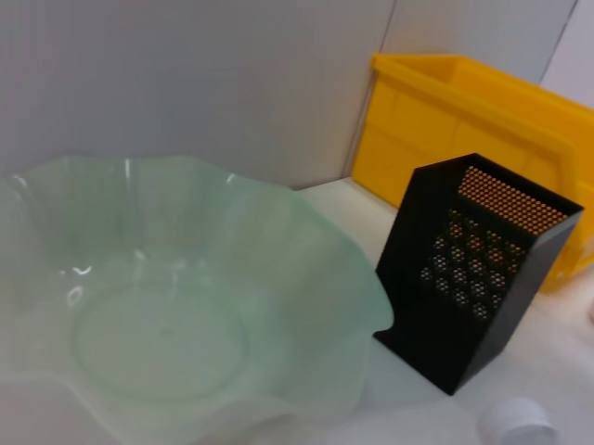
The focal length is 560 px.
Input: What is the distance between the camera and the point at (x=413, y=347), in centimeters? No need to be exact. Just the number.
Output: 32
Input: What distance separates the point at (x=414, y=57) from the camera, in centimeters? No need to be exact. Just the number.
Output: 51
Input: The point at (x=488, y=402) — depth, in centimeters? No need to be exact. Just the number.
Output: 32
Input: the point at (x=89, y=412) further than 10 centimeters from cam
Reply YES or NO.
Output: YES
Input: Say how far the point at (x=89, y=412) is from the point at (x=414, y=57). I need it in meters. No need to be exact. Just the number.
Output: 0.40
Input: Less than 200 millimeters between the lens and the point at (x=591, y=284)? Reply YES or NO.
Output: NO
